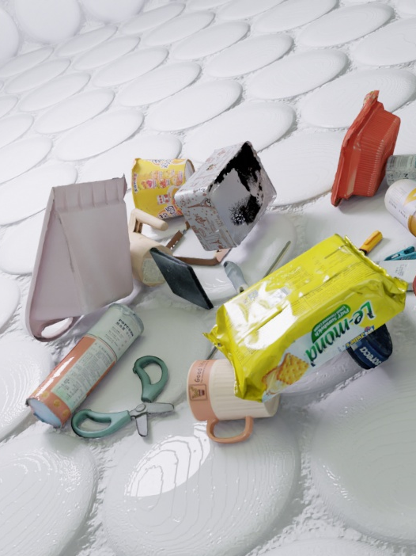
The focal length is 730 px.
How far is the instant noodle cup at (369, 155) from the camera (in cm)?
130.5
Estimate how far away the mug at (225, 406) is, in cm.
97.7
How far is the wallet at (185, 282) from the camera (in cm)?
122.2
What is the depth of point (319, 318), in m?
0.894
